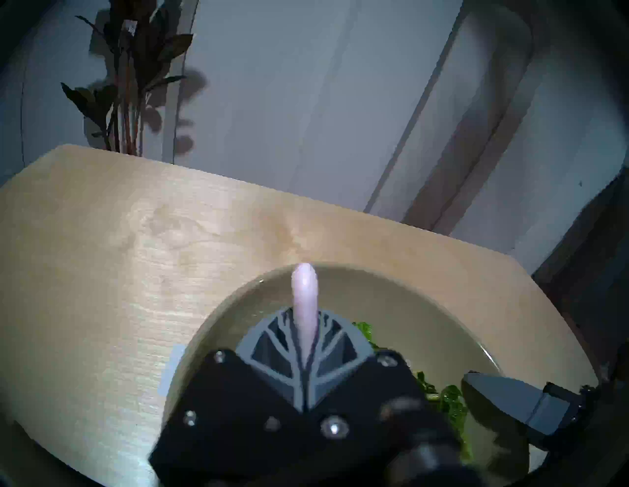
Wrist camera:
Where along the depth axis is the pale pink spoon at (x=305, y=299), counting from the camera? No need to be exact. Reply in plain English.
Around 10 cm.
What is the distance between the camera and the point at (x=181, y=293)? No need to be exact. Reply in plain English.
It's about 22 cm away.
Which is farther away in this picture, the point at (x=144, y=279) or the point at (x=180, y=354)? Reply in plain English.
Probably the point at (x=144, y=279).
Say whether the point at (x=93, y=246) is located less than 10 cm from the camera that shot this.
no
Range to the point at (x=481, y=200)? No need to be exact. Reply in plain English.
Somewhere near 191 cm.
Depth estimate for the point at (x=512, y=141), please. No need to be exact. Reply in plain English.
Roughly 159 cm from the viewpoint.
From this vantage point, how far off is the point at (x=434, y=213)? No need to be exact. Reply in plain English.
Roughly 218 cm.
